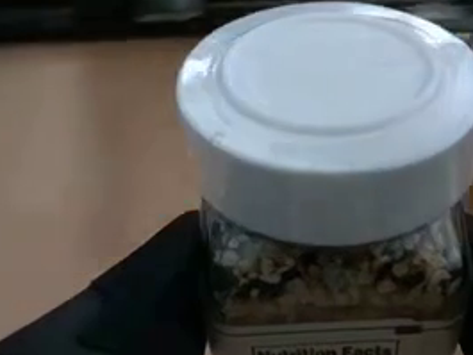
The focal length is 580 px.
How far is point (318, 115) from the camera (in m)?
0.071
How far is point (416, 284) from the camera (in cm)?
7.9
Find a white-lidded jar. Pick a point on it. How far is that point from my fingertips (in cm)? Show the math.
Where the fingertips would meet: pixel (331, 235), depth ≈ 10.9 cm
White-lidded jar: pixel (334, 90), depth ≈ 7.5 cm
Ahead = object depth - fingertip depth = 7.5 - 10.9 = -3.4 cm
Right of the fingertips ≈ -0.3 cm
Down from the fingertips ≈ -2.5 cm
Total distance = sqrt(ahead^2 + right^2 + down^2) = sqrt((-3.4)^2 + (-0.3)^2 + (-2.5)^2) = 4.2 cm
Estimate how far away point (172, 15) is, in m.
0.547
